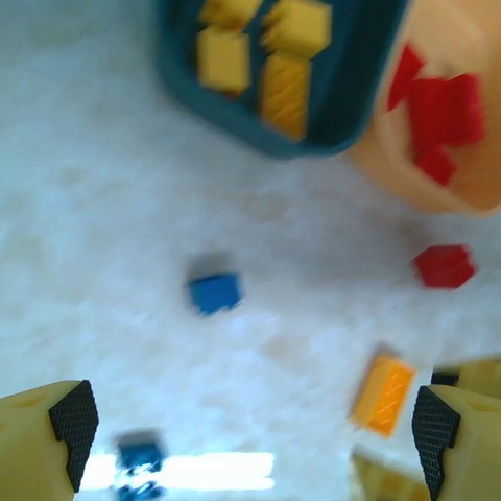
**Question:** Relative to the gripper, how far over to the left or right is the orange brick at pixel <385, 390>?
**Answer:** 0.113 m to the right, more or less.

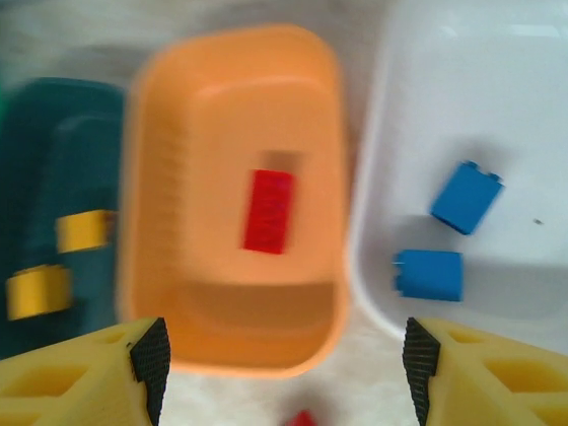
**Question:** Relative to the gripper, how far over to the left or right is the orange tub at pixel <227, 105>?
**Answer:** 0.051 m to the left, more or less.

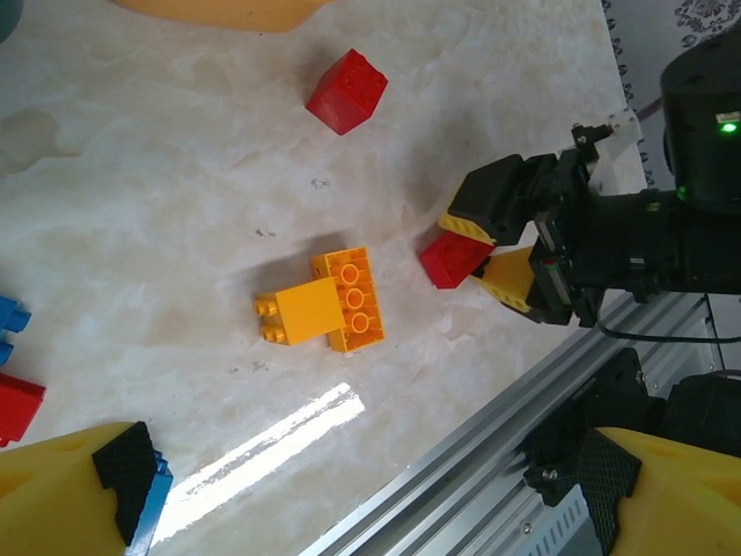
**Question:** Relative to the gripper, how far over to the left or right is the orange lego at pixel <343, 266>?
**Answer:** 0.015 m to the left, more or less.

